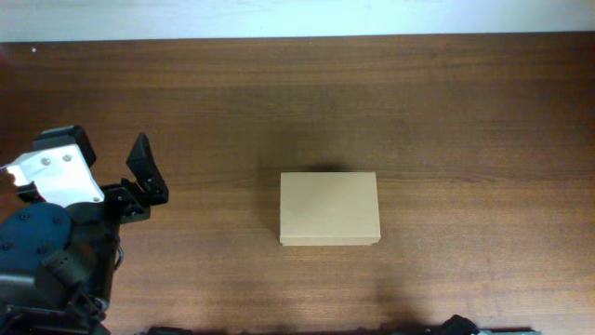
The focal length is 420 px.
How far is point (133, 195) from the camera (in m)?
0.45
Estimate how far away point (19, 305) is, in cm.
35.5
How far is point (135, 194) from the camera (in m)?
0.46
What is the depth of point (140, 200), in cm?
46.6
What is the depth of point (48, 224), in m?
0.34
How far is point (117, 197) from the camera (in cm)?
45.0
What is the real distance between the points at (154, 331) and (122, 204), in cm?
33.5
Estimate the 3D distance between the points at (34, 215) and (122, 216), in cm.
13.5
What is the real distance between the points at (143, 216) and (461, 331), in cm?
53.0
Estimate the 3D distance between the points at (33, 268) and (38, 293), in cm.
2.8
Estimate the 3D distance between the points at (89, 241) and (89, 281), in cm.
4.4
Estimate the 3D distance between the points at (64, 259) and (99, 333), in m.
0.08
